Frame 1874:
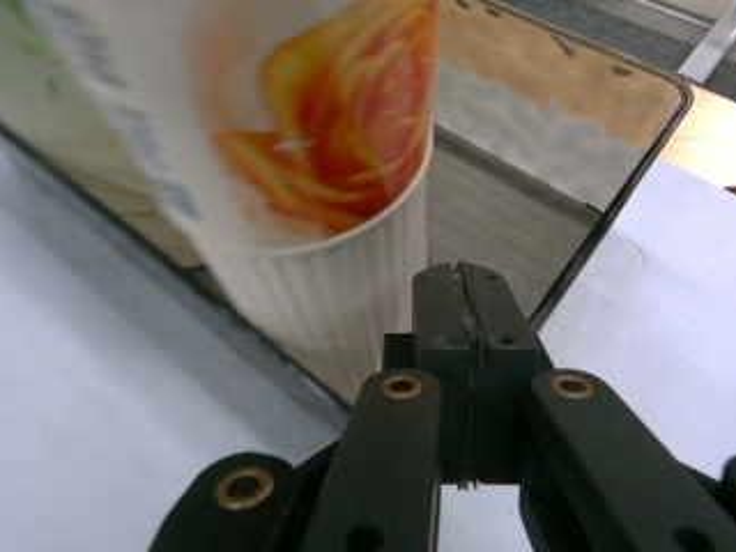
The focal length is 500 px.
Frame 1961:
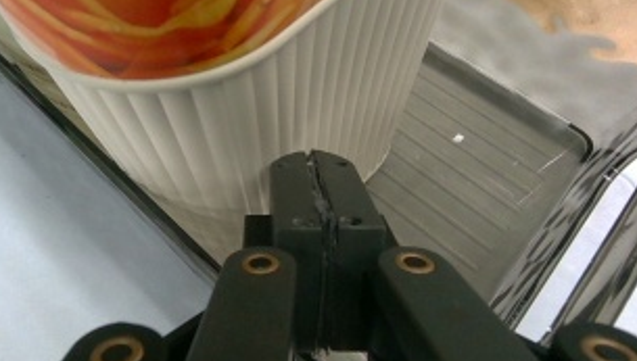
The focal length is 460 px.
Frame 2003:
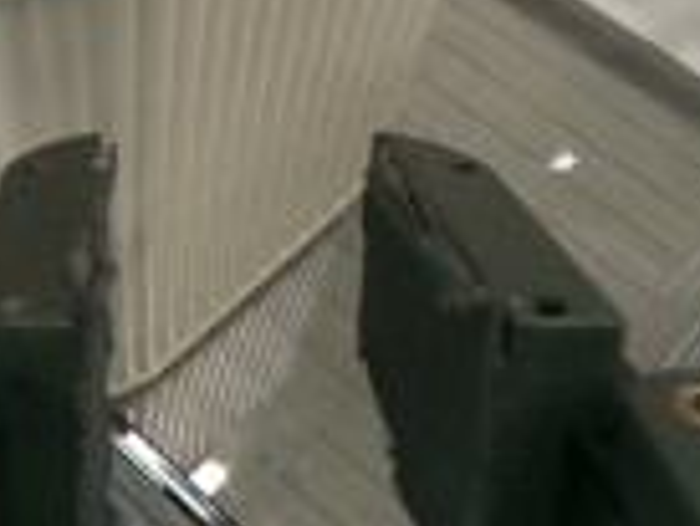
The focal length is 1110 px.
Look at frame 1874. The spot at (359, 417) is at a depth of 6.4 cm.
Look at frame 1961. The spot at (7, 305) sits 15.8 cm from the camera.
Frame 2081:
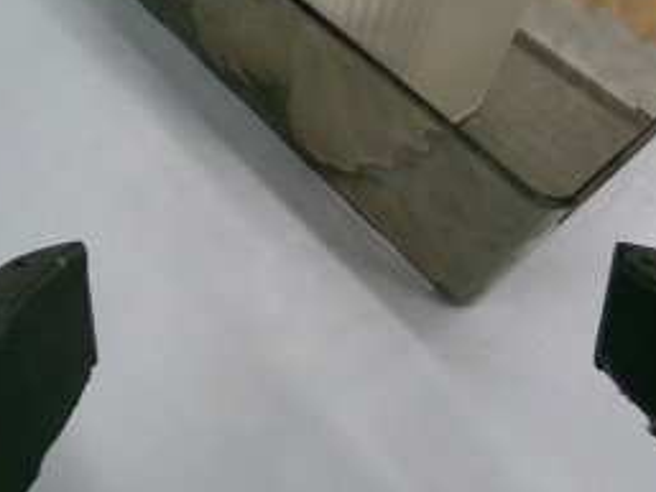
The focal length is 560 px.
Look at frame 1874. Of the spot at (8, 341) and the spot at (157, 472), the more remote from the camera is the spot at (8, 341).
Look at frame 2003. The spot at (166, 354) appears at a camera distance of 18.5 cm.
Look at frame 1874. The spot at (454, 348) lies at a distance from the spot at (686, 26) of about 161.3 cm.
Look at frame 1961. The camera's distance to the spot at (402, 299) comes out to 6.4 cm.
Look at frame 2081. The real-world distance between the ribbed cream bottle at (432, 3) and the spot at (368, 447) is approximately 14.3 cm.
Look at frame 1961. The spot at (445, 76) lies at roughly 21.1 cm from the camera.
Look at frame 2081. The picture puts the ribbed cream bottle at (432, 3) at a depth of 16.5 cm.
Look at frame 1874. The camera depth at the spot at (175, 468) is 18.6 cm.
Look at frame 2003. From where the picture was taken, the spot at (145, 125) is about 10.8 cm away.
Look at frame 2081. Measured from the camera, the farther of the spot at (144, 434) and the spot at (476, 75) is the spot at (476, 75).
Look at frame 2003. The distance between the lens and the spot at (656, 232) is 22.4 cm.
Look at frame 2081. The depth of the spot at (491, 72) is 23.8 cm.
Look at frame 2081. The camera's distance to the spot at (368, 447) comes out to 18.9 cm.
